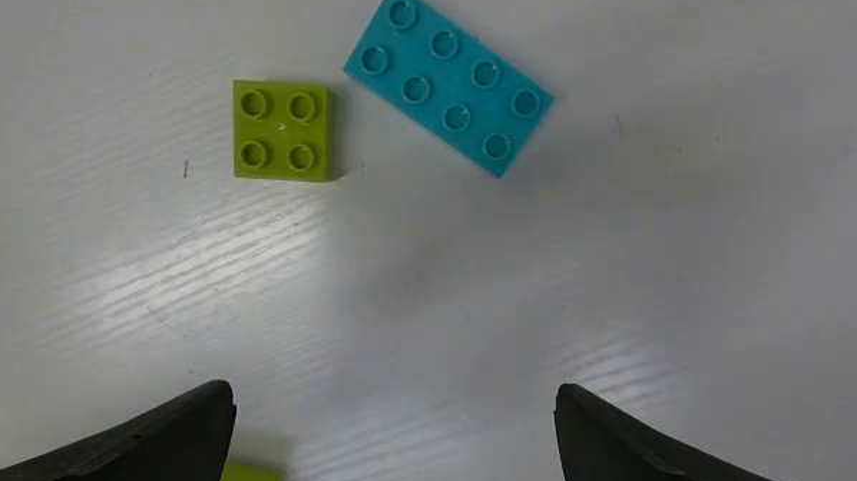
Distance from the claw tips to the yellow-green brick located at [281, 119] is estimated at 4.0 in.
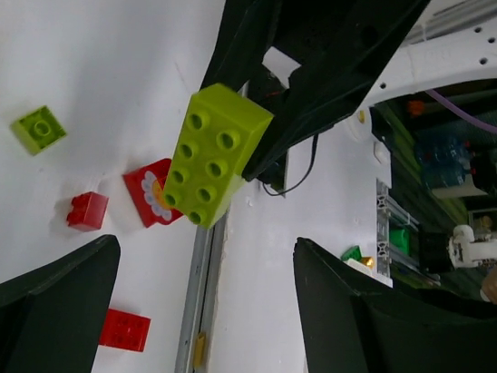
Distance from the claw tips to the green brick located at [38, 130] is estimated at 9.4 in.
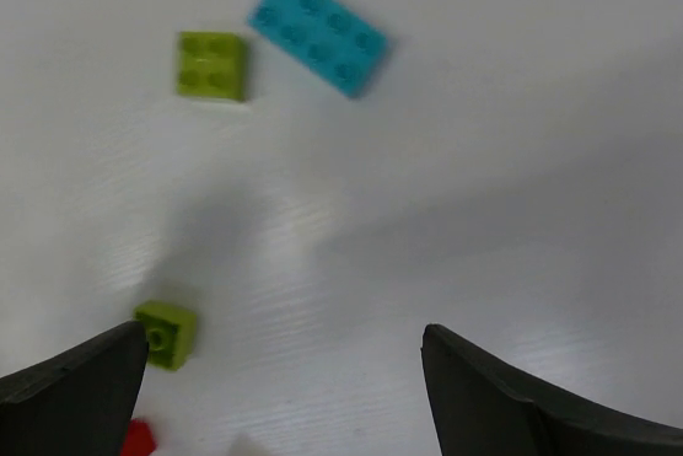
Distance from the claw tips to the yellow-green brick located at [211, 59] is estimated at 6.3 in.
